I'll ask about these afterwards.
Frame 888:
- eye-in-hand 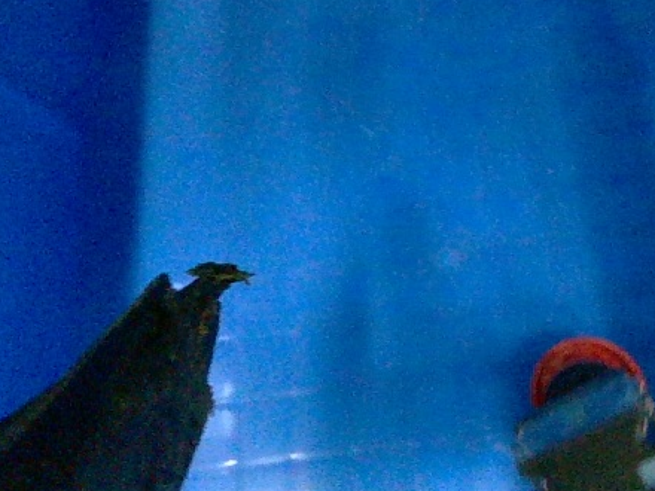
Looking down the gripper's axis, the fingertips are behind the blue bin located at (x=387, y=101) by 18.2 centimetres.
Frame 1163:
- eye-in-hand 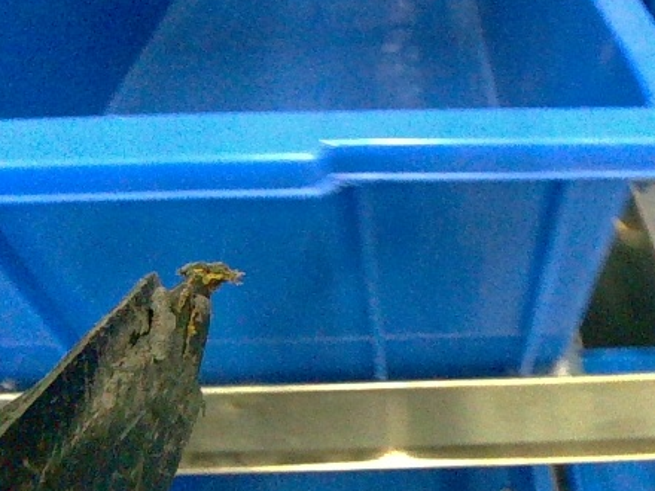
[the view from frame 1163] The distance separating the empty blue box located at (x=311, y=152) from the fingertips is 7.3 centimetres.
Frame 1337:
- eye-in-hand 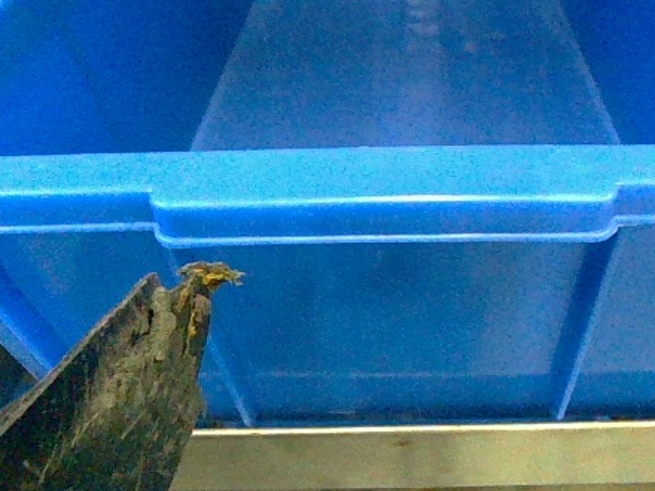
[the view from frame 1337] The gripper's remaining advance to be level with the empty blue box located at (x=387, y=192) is 4.8 centimetres.
